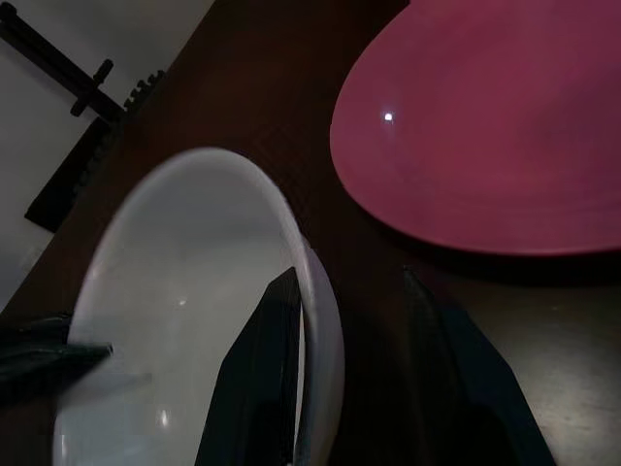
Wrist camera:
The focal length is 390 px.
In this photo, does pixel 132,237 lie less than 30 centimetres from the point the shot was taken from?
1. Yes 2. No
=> 1. Yes
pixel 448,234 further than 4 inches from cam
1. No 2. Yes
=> 2. Yes
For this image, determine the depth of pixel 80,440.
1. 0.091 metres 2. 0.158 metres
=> 2. 0.158 metres
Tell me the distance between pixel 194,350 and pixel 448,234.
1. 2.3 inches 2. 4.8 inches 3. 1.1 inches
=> 2. 4.8 inches
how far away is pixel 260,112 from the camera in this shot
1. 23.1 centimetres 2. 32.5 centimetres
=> 2. 32.5 centimetres
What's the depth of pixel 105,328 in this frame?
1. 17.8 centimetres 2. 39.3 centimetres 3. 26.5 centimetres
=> 1. 17.8 centimetres
